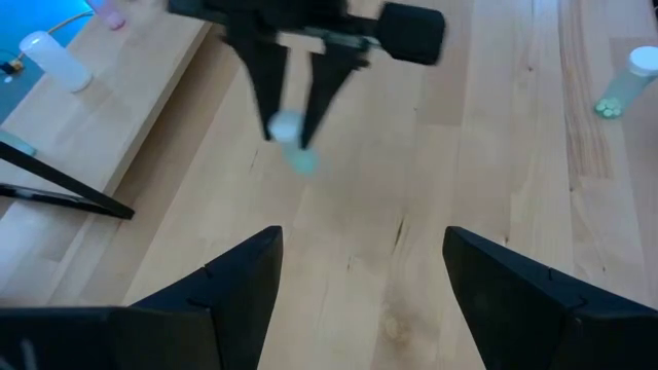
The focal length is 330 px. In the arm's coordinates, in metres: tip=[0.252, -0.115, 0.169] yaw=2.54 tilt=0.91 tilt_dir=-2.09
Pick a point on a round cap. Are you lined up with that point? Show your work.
Round cap: pixel (643, 58)
Spot straight below the gripper: (371, 331)
Gap right in the image ≈ 0.232 m
Gap up in the image ≈ 0.187 m
Image right, in the arm's axes = (cos(yaw), sin(yaw)) = (cos(2.54), sin(2.54)) = (-0.824, 0.566)
Image up, in the arm's axes = (-sin(yaw), cos(yaw)) = (-0.566, -0.824)
Move = gap right × image right + gap up × image up = 0.232 × (-0.824, 0.566) + 0.187 × (-0.566, -0.824) = (-0.297, -0.023) m
New position = tip + move = (0.252, -0.115) + (-0.297, -0.023) = (-0.045, -0.138) m
Distance to move = √((-0.297)² + (-0.023)²) = 0.298 m
Lined up (within 0.02 m)? 0.298 ≥ 0.02, so no
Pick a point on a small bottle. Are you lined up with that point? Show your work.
Small bottle: pixel (42, 49)
Spot straight below the gripper: (371, 331)
Gap right in the image ≈ -0.341 m
Gap up in the image ≈ 0.281 m
Image right, in the arm's axes = (cos(yaw), sin(yaw)) = (cos(2.54), sin(2.54)) = (-0.824, 0.566)
Image up, in the arm's axes = (-sin(yaw), cos(yaw)) = (-0.566, -0.824)
Move = gap right × image right + gap up × image up = -0.341 × (-0.824, 0.566) + 0.281 × (-0.566, -0.824) = (0.122, -0.425) m
New position = tip + move = (0.252, -0.115) + (0.122, -0.425) = (0.374, -0.540) m
Distance to move = √(0.122² + (-0.425)²) = 0.442 m
Lined up (within 0.02 m)? 0.442 ≥ 0.02, so no
